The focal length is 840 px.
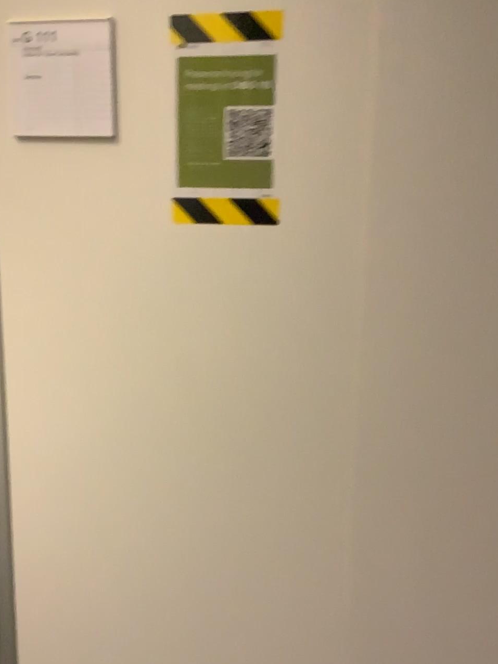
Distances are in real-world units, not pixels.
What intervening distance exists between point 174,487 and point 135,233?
0.53 meters

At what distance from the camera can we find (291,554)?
1.68 meters

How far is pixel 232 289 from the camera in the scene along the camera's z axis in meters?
1.61

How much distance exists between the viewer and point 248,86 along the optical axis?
1.52 metres

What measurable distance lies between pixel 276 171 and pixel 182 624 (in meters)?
0.97

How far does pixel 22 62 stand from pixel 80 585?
110cm

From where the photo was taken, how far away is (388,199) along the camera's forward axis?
150 centimetres

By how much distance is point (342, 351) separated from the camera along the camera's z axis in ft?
5.18

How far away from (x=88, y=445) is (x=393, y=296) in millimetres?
704

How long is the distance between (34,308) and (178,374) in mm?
333

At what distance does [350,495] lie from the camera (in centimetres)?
163

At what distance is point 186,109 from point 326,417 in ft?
2.10

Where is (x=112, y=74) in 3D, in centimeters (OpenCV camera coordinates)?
(-26, -48, 157)

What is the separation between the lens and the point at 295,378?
1611 mm

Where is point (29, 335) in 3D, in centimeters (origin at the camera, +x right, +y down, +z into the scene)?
(-46, 1, 172)

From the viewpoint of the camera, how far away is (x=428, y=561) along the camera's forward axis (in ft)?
5.31

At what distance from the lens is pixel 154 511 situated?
174 centimetres

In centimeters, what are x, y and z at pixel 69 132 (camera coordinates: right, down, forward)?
(-35, -39, 162)
